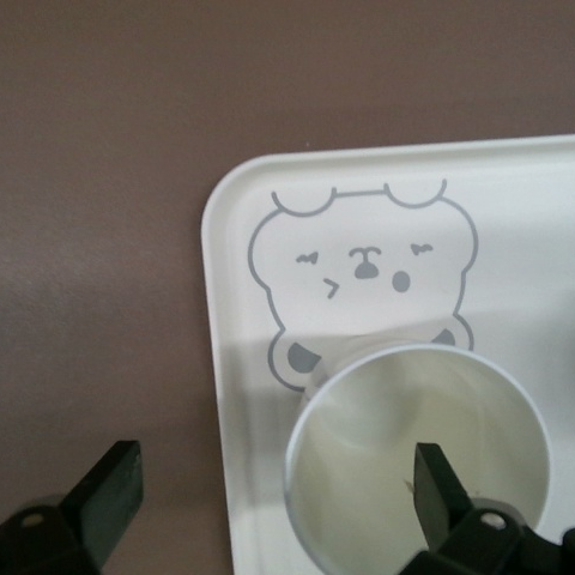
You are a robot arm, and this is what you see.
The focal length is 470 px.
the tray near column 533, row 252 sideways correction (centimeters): right: 11
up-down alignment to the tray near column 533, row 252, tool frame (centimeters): up: 8
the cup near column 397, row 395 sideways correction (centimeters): right: 5
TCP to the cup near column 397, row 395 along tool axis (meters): 0.05
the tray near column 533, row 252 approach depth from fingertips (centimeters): 5
